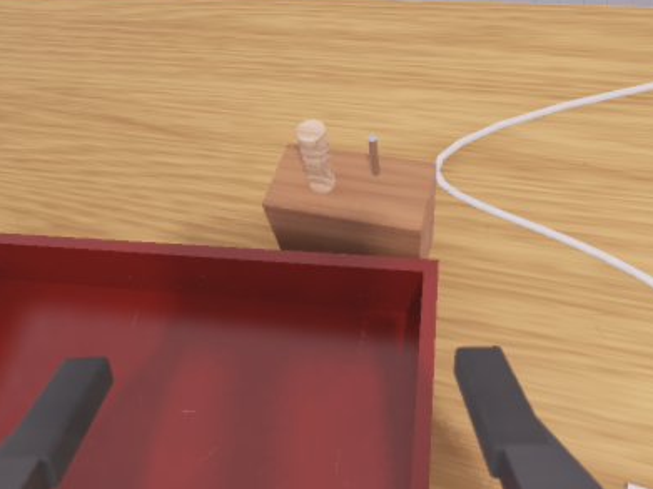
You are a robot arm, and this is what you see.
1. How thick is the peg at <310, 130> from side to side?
Approximately 13 mm
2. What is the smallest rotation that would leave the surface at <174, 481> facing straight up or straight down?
Approximately 0°
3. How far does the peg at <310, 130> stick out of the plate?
Approximately 38 mm
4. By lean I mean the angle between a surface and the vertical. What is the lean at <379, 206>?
Approximately 90°
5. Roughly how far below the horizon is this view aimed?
Approximately 58°
